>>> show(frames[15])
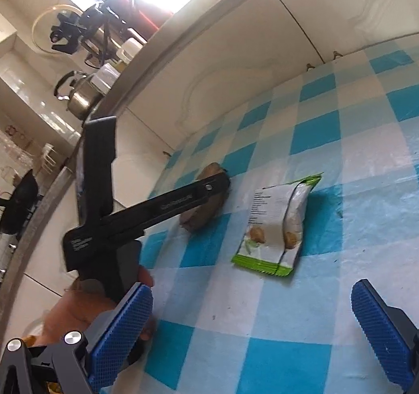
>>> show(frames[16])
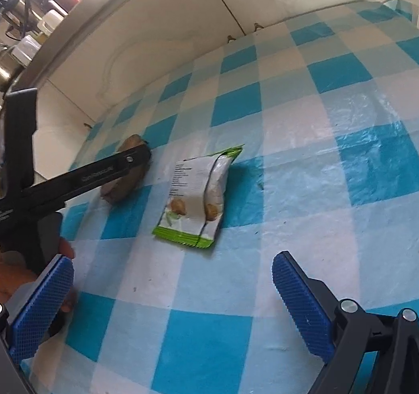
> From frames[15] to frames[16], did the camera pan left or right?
right
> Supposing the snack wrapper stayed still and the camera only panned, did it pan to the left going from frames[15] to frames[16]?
no
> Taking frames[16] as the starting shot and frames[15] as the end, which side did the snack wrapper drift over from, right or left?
left
